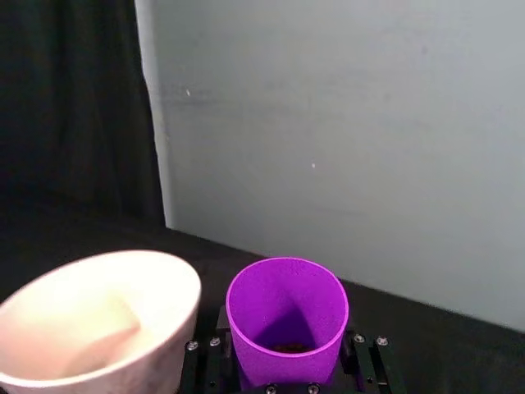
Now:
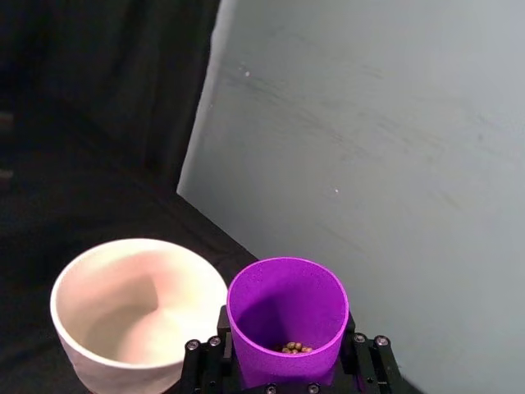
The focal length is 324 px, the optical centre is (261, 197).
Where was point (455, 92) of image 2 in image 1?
[382, 20]
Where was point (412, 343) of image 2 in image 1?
[452, 287]
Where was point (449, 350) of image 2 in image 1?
[493, 279]
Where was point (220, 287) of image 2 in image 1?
[191, 273]
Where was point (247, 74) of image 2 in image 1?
[188, 93]
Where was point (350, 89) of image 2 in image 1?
[285, 62]
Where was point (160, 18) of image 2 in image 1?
[86, 72]
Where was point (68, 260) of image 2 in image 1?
hidden
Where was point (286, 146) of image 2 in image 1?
[250, 144]
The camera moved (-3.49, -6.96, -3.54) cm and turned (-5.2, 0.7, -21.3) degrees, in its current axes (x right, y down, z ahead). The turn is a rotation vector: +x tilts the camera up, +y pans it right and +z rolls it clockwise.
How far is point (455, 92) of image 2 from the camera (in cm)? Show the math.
In image 1: (382, 20)
Lens distortion: small
Without the rotation = (382, 20) rotated by (5.2, -0.7, 21.3) degrees = (447, 41)
Disparity in y = 41 - 92 = -51 px
Pixels from centre = 41 - 197 = -156 px
Depth = (focal length * move down - pixels from centre * move ahead) / disparity = (324 * (-6.96) - (-156) * (-3.54)) / (-51) = (-2255.04 - 552.24) / (-51) = -2807.28 / (-51) = 55.0 cm
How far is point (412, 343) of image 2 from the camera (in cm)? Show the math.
In image 1: (452, 287)
Lens distortion: small
Without the rotation = (452, 287) rotated by (5.2, -0.7, 21.3) degrees = (403, 316)
Disparity in y = 316 - 343 = -27 px
Pixels from centre = 316 - 197 = 119 px
Depth = (focal length * move down - pixels from centre * move ahead) / disparity = (324 * (-6.96) - 119 * (-3.54)) / (-27) = (-2255.04 - (-421.26)) / (-27) = -1833.78 / (-27) = 67.9 cm
